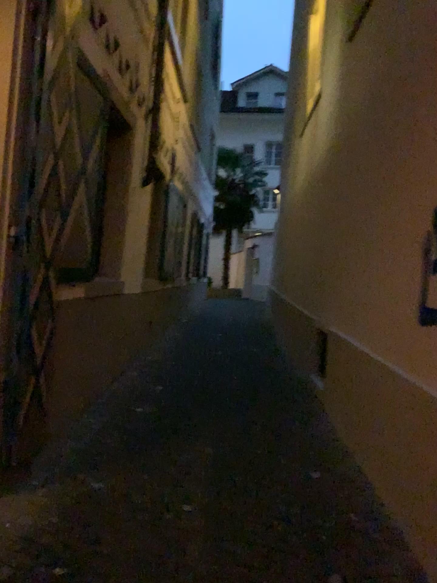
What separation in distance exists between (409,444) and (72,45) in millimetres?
2796

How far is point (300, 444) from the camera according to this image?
355 centimetres

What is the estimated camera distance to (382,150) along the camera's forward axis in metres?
3.33

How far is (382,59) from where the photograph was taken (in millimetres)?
3465

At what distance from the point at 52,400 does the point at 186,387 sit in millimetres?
1955

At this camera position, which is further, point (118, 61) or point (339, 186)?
point (339, 186)

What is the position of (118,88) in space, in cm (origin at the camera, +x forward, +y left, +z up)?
(416, 86, 169)

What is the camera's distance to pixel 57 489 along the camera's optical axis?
2.69m

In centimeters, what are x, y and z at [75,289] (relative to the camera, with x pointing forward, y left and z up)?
(343, 102, -3)

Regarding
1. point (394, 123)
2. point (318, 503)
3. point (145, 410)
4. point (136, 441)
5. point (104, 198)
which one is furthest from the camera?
point (104, 198)

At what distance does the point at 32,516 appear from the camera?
7.87ft

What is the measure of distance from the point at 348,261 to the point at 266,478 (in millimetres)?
1945

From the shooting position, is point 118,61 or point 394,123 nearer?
point 394,123

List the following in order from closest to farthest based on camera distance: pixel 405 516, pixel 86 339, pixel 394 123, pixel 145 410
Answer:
pixel 405 516
pixel 394 123
pixel 86 339
pixel 145 410

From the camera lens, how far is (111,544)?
7.43ft

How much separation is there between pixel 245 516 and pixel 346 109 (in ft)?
12.1

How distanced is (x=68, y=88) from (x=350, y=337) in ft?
8.66

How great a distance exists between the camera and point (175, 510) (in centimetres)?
259

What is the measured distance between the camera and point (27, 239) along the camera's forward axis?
8.18 ft

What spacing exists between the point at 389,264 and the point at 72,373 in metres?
2.35

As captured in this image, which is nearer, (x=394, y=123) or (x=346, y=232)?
(x=394, y=123)

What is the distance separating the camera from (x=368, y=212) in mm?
3559

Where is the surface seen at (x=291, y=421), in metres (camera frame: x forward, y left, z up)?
(4.06, -0.62, -1.15)
